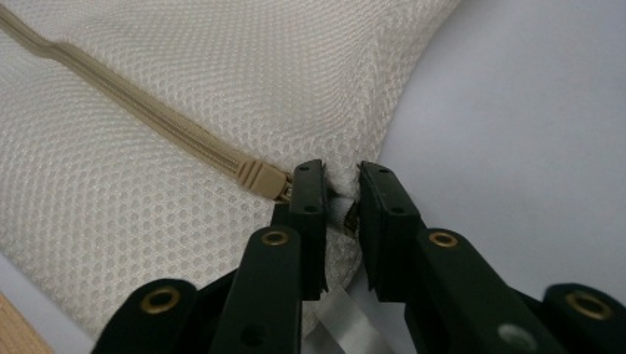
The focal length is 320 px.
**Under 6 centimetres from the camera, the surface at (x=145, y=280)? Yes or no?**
no

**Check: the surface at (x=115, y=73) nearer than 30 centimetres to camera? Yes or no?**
yes

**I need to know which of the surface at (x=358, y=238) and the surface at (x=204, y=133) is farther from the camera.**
the surface at (x=204, y=133)

